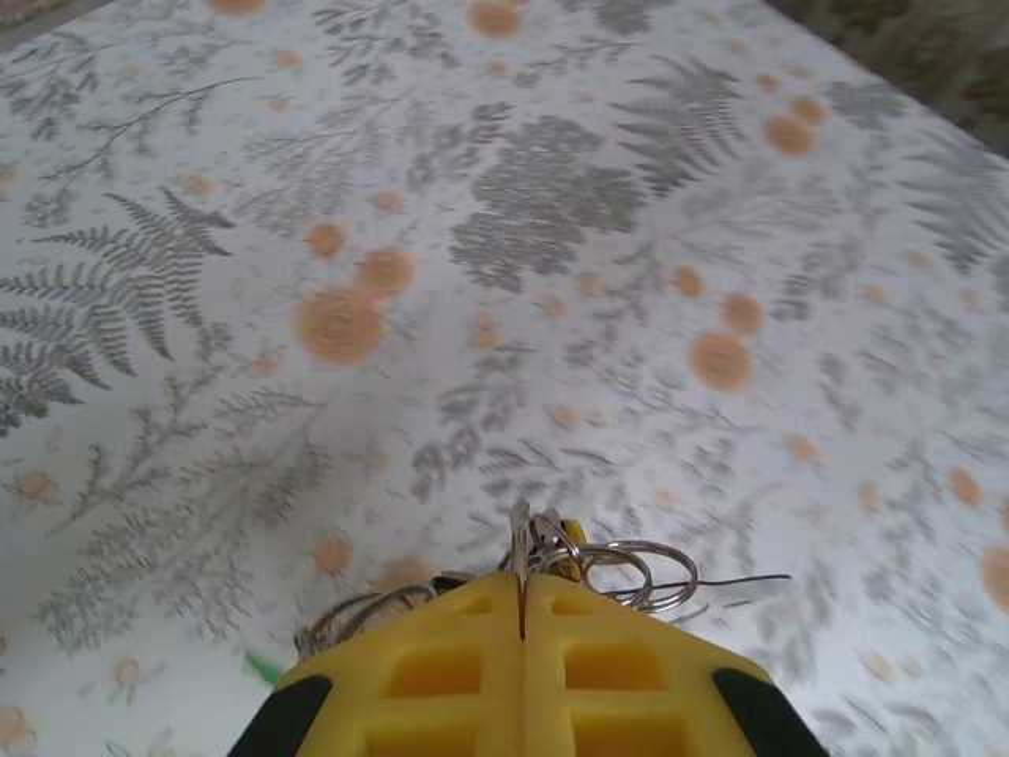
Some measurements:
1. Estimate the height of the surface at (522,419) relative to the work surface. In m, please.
0.000
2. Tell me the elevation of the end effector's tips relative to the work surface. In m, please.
0.202
